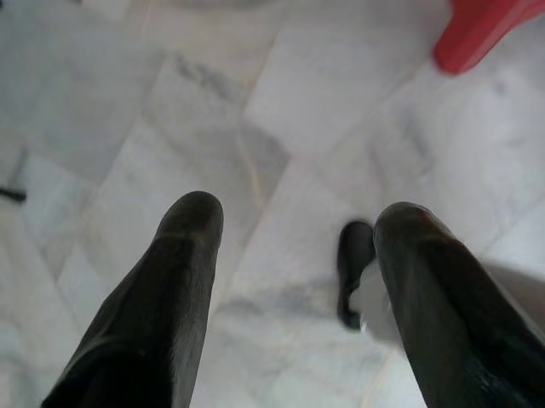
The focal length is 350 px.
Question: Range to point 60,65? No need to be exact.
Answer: 0.84 meters

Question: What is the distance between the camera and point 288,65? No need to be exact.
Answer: 0.66 meters

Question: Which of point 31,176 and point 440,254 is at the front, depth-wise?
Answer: Point 440,254

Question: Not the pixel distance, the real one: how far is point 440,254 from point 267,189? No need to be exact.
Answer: 0.58 meters

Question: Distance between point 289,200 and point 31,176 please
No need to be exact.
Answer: 0.60 meters

